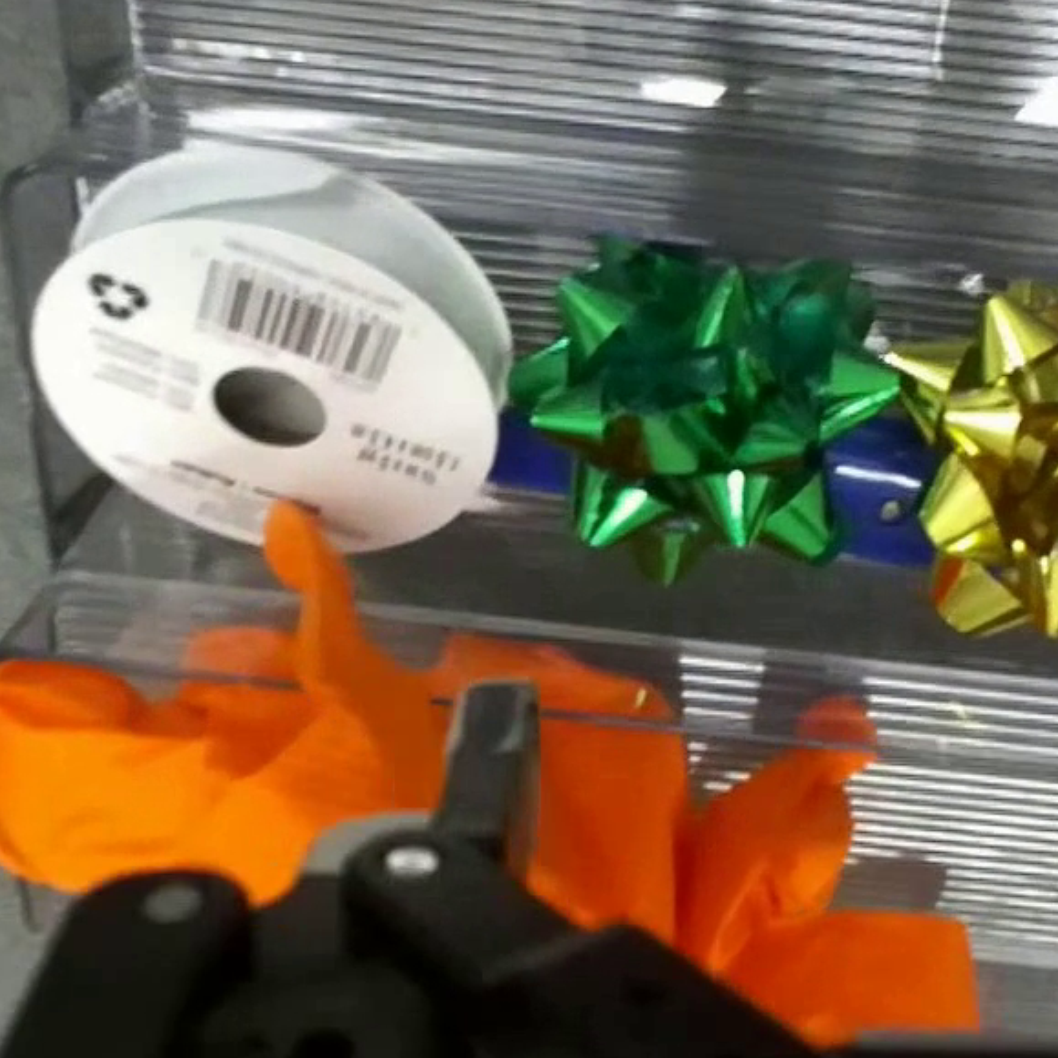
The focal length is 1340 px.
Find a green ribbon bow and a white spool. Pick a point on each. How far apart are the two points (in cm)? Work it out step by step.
Green ribbon bow: pixel (709, 375), depth ≈ 22.7 cm
White spool: pixel (271, 335), depth ≈ 22.1 cm
Offset in the image plane ≈ 7.3 cm
Depth offset = 22.7 - 22.1 = 0.6 cm
Straight-line distance = √(offset in the image plane² + depth offset²) = √(7.3² + 0.6²) = 7.3 cm
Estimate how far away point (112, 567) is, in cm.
26.0
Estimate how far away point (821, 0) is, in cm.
26.1
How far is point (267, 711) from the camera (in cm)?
22.5
